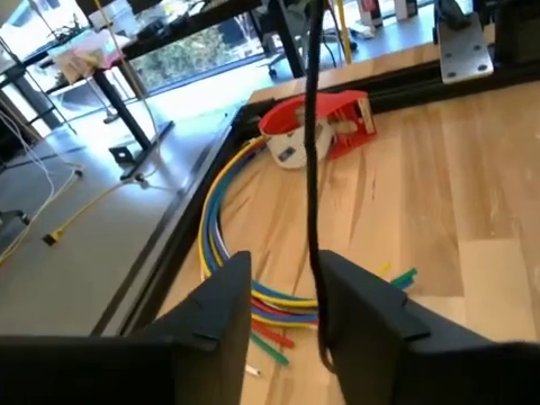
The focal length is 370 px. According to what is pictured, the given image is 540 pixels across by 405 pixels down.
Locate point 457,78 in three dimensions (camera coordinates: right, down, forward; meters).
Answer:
(0.212, -0.141, 0.431)

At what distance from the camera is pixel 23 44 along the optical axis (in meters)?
3.428

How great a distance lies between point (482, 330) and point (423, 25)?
2849 millimetres

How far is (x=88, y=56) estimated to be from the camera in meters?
1.921

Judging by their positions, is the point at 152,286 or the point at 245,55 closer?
the point at 152,286

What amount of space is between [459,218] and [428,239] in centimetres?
3.3

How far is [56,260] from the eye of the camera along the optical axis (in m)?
2.128

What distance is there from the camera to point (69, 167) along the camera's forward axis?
3.292 meters

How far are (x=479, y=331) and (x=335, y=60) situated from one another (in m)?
2.694

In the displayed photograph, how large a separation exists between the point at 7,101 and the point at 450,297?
4.658 m

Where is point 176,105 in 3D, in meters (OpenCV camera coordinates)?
(-0.901, -0.927, 3.415)

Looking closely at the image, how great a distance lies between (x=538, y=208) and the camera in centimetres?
29.9

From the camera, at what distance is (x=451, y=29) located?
0.523m

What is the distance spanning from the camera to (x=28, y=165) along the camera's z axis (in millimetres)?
3776

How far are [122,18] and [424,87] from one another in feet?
7.735

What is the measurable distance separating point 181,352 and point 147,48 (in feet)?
6.736

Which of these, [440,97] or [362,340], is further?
[440,97]

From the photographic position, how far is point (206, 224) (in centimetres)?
41.7

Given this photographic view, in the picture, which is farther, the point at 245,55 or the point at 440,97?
the point at 245,55

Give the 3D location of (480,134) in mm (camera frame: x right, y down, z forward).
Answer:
(212, -69, 384)

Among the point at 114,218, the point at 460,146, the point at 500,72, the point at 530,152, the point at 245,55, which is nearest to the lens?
the point at 530,152

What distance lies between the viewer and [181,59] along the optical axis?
350.6 centimetres

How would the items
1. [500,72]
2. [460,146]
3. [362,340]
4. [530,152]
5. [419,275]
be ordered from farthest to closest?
[500,72], [460,146], [530,152], [419,275], [362,340]
